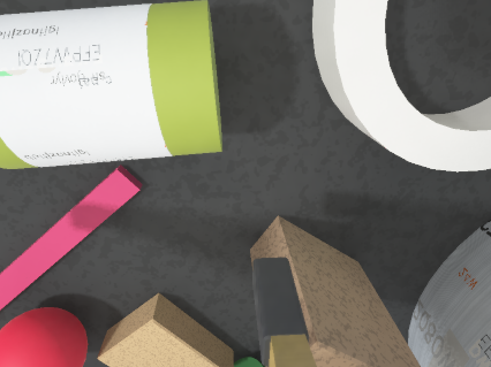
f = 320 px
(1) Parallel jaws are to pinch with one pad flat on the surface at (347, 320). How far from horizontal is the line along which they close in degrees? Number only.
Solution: 0
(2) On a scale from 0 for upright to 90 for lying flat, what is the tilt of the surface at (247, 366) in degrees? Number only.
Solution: 0
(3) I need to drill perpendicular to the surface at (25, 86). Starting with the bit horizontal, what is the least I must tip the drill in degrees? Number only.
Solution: 77
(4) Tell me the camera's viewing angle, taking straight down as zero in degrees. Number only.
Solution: 26
